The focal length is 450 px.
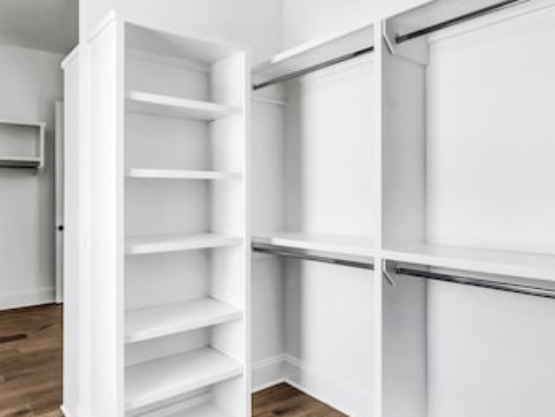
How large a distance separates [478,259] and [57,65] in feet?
15.1

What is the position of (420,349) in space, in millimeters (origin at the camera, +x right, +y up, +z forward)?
(619, -621, 2083)

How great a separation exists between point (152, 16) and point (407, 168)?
146 cm

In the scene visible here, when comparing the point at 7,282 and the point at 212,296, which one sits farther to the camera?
the point at 7,282

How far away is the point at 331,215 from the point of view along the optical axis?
2528 millimetres

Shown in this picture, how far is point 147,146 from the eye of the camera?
7.14 feet

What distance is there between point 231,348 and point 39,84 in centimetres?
375

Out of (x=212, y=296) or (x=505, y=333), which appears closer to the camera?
(x=505, y=333)

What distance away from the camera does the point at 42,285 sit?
456 cm

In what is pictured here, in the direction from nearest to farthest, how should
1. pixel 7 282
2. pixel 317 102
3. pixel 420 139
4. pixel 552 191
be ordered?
pixel 552 191 → pixel 420 139 → pixel 317 102 → pixel 7 282

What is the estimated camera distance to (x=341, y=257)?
8.06 ft

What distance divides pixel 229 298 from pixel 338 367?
75cm

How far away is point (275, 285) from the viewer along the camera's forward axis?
282 cm

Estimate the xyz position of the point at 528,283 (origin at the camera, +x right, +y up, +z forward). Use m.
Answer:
(0.88, -0.26, 1.70)

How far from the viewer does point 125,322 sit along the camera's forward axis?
1934mm

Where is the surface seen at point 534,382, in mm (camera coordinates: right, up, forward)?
(950, -645, 1809)

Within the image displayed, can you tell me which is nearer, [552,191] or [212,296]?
[552,191]

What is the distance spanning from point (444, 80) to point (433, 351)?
1206 mm

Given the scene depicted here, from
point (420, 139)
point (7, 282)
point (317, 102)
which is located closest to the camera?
point (420, 139)

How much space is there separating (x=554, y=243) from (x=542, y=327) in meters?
0.32

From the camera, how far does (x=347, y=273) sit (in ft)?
8.13

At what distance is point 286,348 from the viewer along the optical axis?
288cm

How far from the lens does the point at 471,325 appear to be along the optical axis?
198cm
